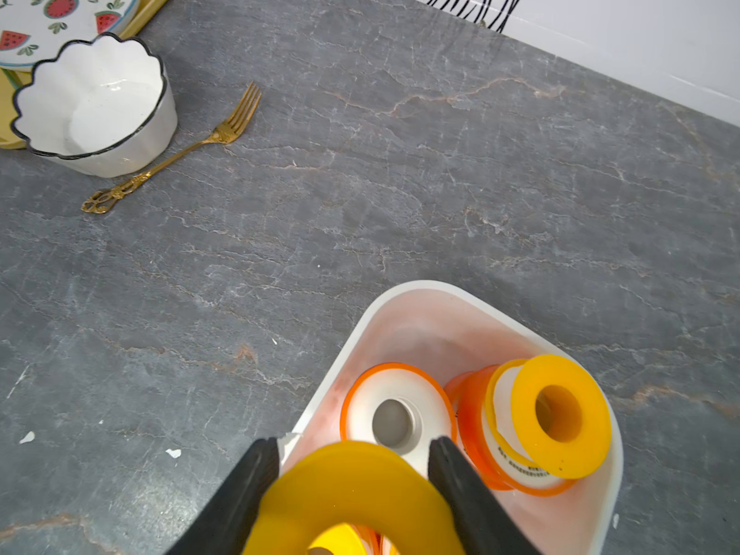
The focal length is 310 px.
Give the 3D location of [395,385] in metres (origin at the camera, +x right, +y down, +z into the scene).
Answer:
(0.015, 0.063, 0.197)

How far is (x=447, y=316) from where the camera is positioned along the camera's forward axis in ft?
0.732

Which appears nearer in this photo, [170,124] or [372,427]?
[372,427]

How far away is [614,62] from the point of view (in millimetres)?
366

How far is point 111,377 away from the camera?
9.48 inches

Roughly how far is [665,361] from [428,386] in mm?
211

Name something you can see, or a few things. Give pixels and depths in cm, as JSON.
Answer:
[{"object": "yellow-flanged sealing tape spool", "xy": [350, 495], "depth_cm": 7.7}, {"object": "storage box", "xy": [416, 289], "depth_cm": 20.5}]

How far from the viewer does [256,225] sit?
0.287 metres

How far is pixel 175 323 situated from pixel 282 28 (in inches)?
13.41

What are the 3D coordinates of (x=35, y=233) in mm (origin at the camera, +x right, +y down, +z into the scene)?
(-319, -39, 276)

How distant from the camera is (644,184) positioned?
315 mm

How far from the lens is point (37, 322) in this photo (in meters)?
0.252

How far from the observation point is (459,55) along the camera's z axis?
0.360 m

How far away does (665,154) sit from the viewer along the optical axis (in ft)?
1.071

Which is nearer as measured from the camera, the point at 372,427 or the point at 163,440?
the point at 372,427

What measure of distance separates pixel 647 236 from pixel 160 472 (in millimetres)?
448

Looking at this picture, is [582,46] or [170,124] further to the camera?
[582,46]
